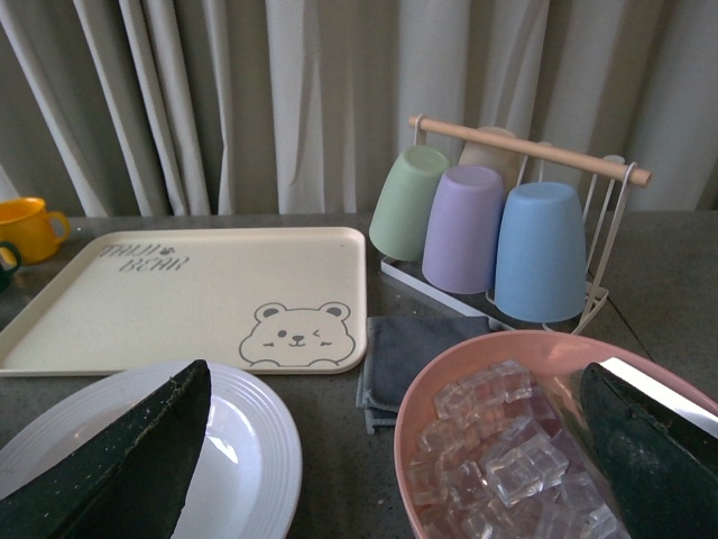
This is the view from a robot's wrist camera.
### Say the depth of point (468, 101). Use cm.
58

### Say the depth of point (171, 26). Use cm.
54

### Say the depth of point (392, 94). Use cm.
61

### Say the depth of point (431, 243). Use cm.
43

### Say the depth of point (180, 39). Use cm.
56

### Say the depth of point (316, 419). Use cm.
37

### Estimate the distance from the camera to point (163, 375). Use cm.
37

### How far is point (163, 375) away from point (392, 94) (cm)?
46

